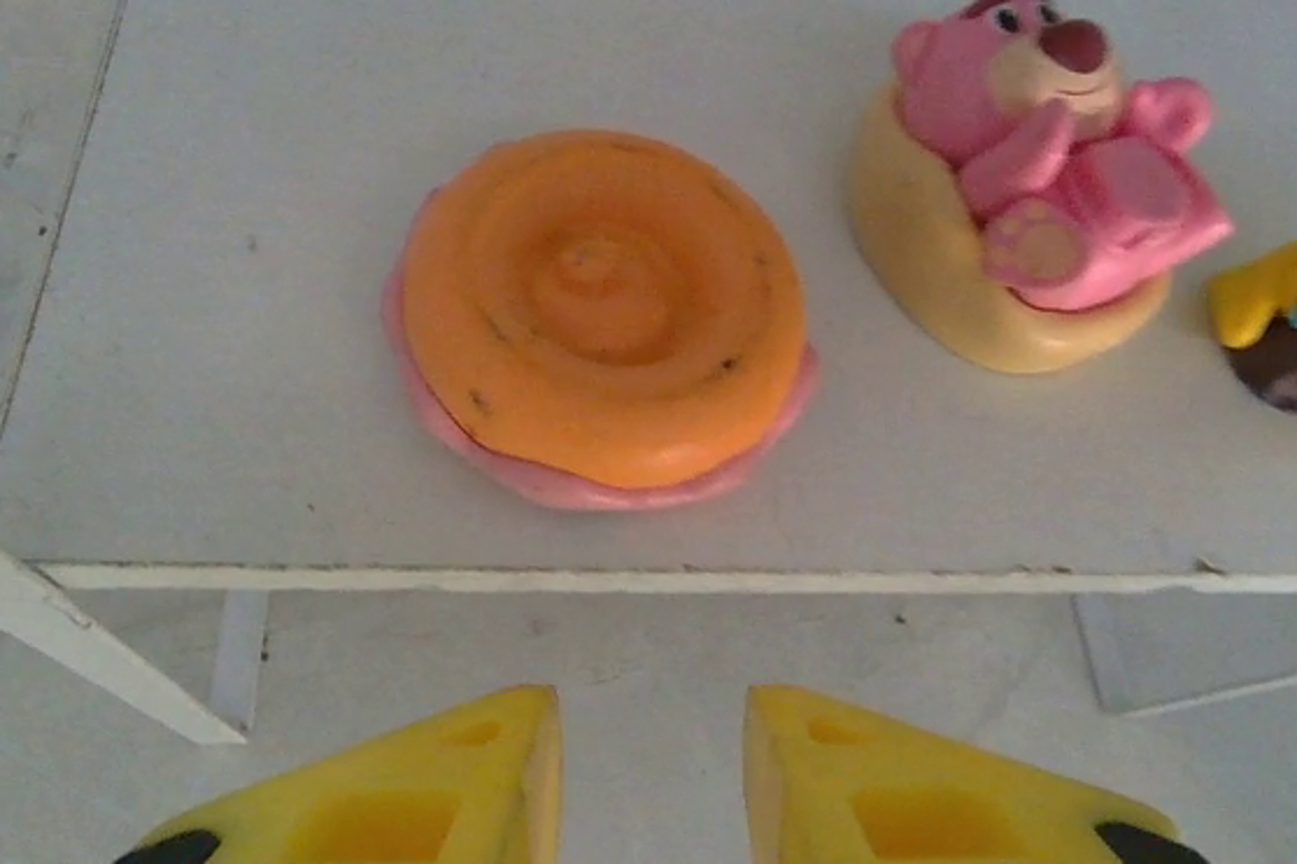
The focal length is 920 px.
Q: If a cloth is pulled across the picture starting from the left edge, which gets covered first: the orange disc or the cream cup?
A: the orange disc
Q: For someone standing across from the camera and looking straight back at it, is the cream cup to the right or left of the orange disc?
A: left
